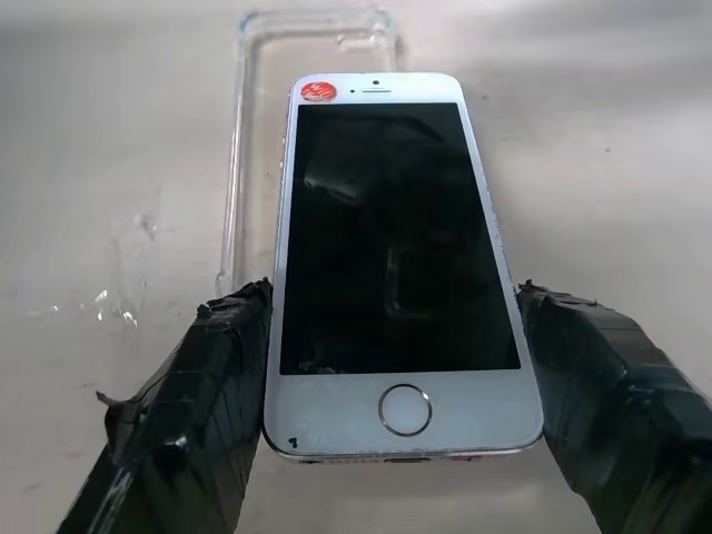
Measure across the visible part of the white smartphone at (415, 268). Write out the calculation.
True size ≈ 5.3 cm
Edges: (276, 268), (506, 268)
Size in the image = 506 - 276 = 230 px
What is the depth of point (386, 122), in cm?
12.9
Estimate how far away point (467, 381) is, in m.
0.085
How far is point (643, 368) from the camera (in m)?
0.061
